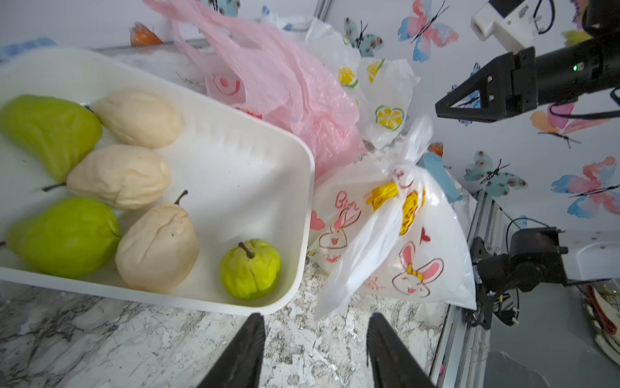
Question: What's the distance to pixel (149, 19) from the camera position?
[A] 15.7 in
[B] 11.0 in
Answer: [A]

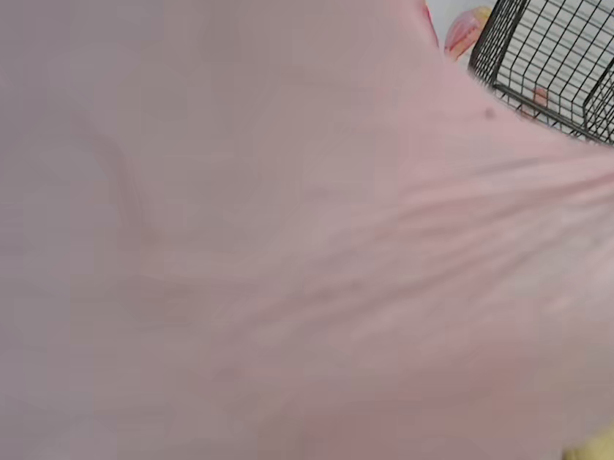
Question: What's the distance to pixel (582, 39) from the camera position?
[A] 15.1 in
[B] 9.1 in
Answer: [A]

